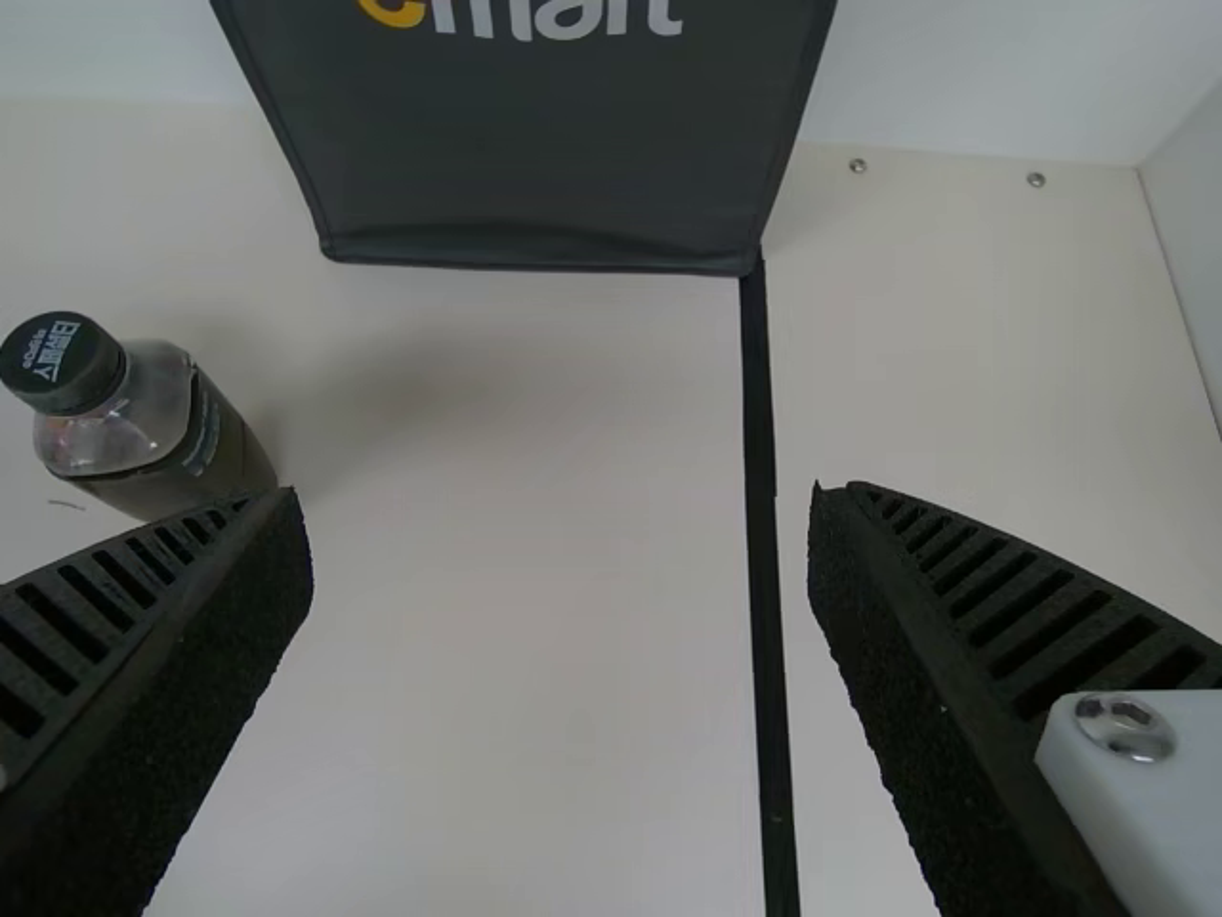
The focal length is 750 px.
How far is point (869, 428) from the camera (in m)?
0.48
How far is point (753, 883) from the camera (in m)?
0.37
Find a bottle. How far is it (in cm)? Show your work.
Pixel: (142, 419)
Edge pixels: (60, 479), (196, 365)
Size in the image = √((196 − 60)² + (479 − 365)²) = 177 px
Physical size ≈ 7.3 cm
Distance from the camera = focal length × physical size / size in the image = 750 × 7.3 / 177 = 30.9 cm
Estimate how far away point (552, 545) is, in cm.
43.8
